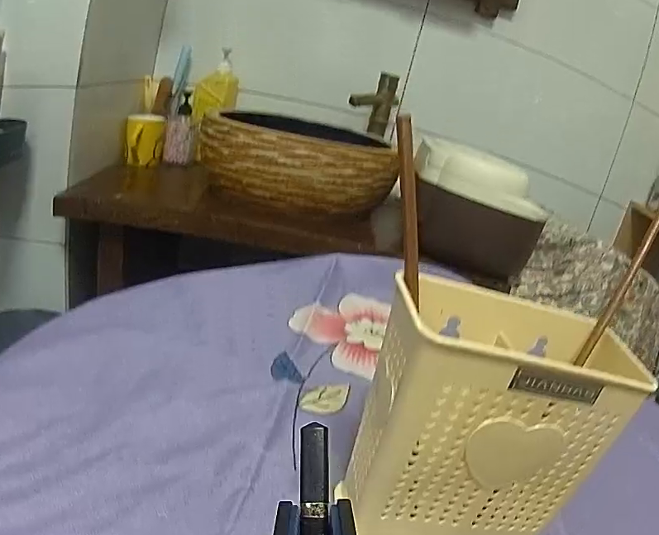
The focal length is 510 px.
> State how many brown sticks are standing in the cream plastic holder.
There are two brown sticks in the holder.
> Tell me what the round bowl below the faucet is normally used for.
It is a sink basin, normally used for washing hands and faces.
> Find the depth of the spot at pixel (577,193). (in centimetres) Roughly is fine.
The depth is 125 centimeters.
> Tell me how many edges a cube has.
A cube has twelve edges.
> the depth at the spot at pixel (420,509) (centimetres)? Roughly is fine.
It's 25 centimeters away.
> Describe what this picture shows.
A cream perforated holder with thin brown sticks in it stands on a purple floral tablecloth, with a round basin, a faucet and toiletries on a wooden counter against a tiled wall behind it.
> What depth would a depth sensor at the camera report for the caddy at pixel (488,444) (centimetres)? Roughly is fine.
Depth: 23 centimeters.
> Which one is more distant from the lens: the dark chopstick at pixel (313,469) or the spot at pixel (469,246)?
The spot at pixel (469,246) is deeper.
